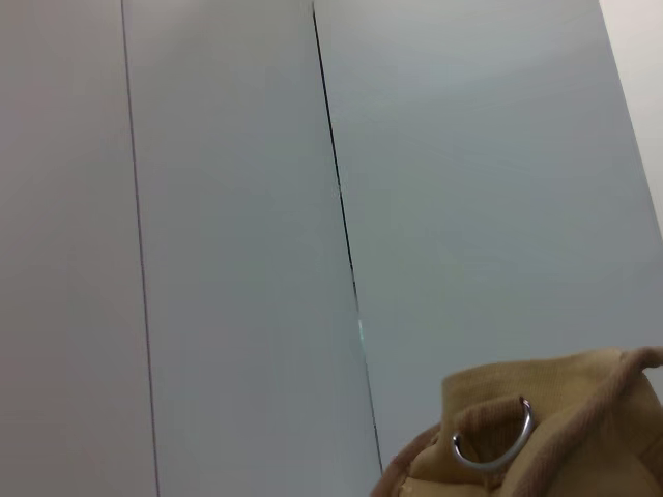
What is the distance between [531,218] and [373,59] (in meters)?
0.272

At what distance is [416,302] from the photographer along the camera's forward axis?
28.70 inches

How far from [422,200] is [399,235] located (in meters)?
0.049

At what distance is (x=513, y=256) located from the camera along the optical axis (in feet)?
2.280

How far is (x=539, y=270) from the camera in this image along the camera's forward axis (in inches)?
26.92

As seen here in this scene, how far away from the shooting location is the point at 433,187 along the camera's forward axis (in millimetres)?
734

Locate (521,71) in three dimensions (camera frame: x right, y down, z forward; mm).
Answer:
(219, -200, 708)

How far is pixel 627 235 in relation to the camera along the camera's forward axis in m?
0.656

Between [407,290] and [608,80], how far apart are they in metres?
0.311

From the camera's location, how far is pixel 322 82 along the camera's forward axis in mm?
797

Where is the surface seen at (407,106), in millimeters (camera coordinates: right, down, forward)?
(99, -173, 753)

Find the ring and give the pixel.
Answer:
[491,439]

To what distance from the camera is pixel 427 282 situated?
0.727 m

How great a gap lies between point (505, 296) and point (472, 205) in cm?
10.8

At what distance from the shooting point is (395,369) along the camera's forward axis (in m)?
0.730
